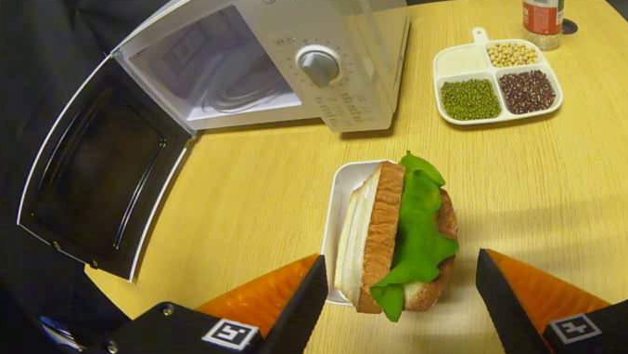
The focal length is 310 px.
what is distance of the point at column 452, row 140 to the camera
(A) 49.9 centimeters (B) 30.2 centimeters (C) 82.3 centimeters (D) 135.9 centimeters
(B)
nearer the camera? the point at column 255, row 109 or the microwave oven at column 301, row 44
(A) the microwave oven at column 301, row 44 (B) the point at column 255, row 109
(A)
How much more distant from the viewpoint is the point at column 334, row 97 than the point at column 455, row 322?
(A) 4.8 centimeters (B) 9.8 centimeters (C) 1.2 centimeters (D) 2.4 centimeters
(B)
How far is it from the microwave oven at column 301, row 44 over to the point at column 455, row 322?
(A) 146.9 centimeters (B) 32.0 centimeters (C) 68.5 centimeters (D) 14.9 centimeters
(B)
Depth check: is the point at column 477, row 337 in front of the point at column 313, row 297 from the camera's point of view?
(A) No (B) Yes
(A)
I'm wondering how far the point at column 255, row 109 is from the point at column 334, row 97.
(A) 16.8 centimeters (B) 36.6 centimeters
(A)
